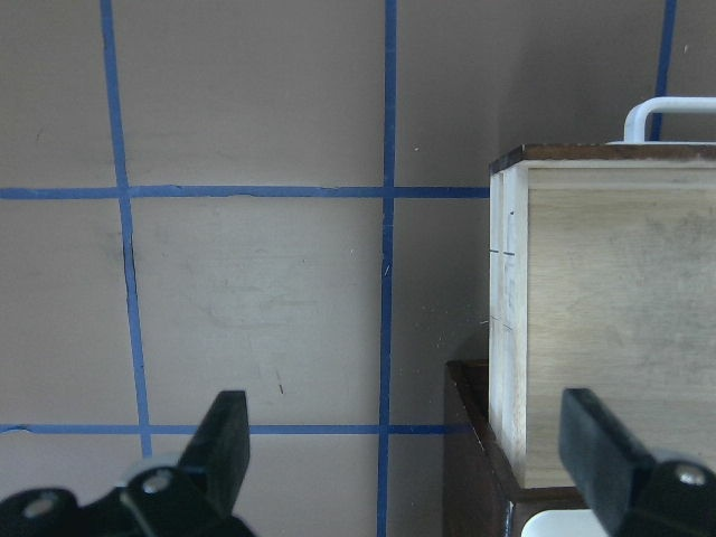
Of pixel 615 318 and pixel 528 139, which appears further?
pixel 528 139

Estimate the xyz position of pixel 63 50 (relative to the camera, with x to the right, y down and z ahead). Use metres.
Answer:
(-0.261, -0.186, 0.447)

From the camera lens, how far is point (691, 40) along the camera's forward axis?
454mm

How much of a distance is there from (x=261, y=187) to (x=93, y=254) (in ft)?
0.556

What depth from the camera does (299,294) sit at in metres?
0.497

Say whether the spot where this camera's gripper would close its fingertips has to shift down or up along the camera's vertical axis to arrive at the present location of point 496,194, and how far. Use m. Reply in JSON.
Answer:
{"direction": "up", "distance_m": 0.090}

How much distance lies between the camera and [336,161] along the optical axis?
1.544ft

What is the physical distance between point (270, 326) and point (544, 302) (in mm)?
255

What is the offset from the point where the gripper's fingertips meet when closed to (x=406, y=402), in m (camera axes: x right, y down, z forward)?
(0.028, 0.096, 0.362)

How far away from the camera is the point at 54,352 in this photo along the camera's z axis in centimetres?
50.5

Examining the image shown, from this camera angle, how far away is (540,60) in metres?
0.456

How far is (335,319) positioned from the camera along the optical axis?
502 millimetres

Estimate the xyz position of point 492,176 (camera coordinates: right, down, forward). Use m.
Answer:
(0.092, -0.066, 0.382)

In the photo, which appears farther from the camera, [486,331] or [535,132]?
[486,331]

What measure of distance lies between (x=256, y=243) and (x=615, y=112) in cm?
34.5

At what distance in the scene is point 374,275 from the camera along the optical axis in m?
0.494

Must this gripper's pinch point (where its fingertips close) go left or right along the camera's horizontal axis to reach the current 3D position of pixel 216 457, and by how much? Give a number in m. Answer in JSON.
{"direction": "left", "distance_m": 0.045}

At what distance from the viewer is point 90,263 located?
48.7 cm

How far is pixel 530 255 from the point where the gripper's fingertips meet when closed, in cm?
25.1

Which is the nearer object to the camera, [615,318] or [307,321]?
[615,318]

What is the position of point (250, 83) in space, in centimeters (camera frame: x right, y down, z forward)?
(-10.2, -16.0, 45.5)

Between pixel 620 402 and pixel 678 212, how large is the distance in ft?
0.479

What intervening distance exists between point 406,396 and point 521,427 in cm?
19.3

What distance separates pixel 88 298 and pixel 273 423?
8.42 inches

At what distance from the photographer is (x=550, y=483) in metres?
0.391
